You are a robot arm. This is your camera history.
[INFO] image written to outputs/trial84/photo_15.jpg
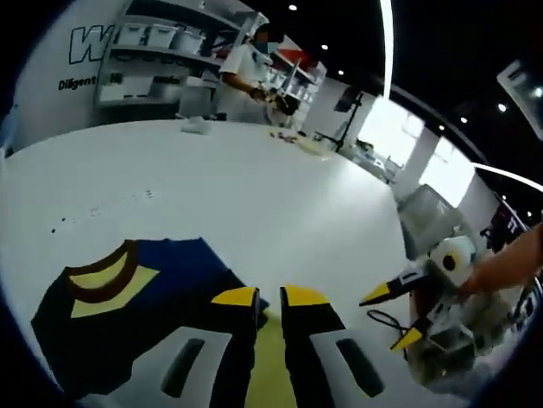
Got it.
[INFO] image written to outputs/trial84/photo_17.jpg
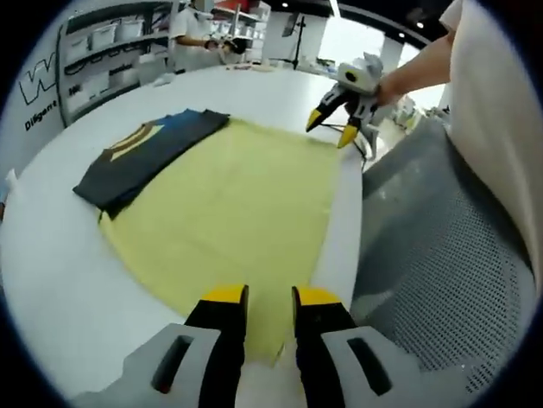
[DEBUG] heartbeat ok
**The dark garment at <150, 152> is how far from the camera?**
10.2 inches

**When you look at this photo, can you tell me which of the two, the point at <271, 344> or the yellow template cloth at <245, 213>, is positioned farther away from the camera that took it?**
The yellow template cloth at <245, 213>

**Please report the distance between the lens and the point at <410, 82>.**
9.0 inches

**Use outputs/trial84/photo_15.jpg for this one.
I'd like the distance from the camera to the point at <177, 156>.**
18.8 inches

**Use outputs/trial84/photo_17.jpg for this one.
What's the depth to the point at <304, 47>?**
150.7 inches

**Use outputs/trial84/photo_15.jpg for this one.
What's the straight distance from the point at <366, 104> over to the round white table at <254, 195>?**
225.2 inches

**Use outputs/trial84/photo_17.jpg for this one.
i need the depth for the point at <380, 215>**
8.8 inches

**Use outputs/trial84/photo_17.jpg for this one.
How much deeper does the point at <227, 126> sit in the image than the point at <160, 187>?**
5.3 inches

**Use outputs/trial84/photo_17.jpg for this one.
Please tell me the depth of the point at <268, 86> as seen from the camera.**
27.0 inches

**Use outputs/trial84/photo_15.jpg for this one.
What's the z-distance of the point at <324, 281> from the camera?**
11.8 inches

